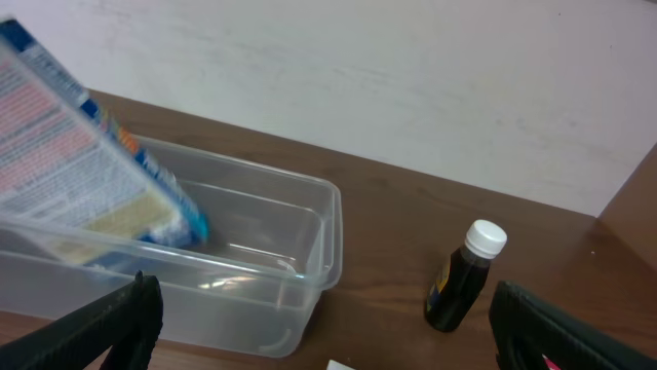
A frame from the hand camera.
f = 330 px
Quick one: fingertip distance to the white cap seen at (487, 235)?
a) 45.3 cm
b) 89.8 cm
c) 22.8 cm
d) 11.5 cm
c) 22.8 cm

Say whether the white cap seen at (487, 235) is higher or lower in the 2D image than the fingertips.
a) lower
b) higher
b) higher

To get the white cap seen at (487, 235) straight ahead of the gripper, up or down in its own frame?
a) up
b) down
b) down

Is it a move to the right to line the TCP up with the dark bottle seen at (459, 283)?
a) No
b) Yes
b) Yes

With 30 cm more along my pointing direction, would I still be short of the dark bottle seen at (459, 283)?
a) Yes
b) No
b) No

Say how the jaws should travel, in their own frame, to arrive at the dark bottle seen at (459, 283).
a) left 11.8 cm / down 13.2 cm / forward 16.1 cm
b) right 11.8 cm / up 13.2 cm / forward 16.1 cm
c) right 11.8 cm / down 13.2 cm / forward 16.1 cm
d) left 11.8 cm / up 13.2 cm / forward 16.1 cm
c) right 11.8 cm / down 13.2 cm / forward 16.1 cm

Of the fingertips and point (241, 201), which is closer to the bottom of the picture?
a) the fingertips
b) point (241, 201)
a) the fingertips

